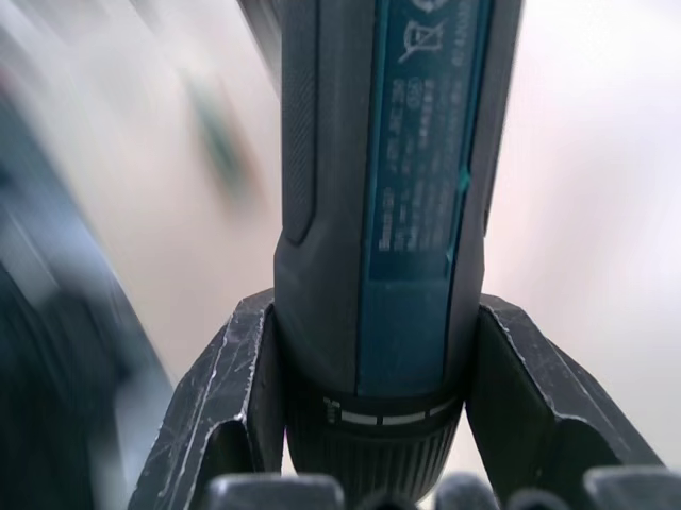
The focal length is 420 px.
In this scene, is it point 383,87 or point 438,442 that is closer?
point 383,87

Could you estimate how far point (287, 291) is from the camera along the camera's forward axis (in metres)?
0.07

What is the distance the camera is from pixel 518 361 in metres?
0.06

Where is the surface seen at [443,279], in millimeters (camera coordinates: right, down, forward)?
(15, 4, 63)

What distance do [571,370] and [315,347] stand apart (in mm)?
39

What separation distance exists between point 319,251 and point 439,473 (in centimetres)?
5.8

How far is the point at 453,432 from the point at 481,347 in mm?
20

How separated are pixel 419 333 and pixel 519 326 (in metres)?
0.02

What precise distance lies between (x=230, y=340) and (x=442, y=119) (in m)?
0.05

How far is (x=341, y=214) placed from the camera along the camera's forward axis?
6.0cm

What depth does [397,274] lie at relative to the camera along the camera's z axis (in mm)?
61

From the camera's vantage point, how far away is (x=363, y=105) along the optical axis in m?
0.06

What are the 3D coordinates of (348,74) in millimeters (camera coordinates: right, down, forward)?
(1, -24, 55)

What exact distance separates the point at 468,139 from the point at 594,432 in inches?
1.69

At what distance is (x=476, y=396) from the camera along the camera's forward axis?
77mm

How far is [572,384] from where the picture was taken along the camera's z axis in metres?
0.06

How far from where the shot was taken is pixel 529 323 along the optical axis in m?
0.07

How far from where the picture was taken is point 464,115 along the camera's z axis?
57 millimetres

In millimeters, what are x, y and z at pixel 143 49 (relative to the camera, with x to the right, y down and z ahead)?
(-149, -153, 312)
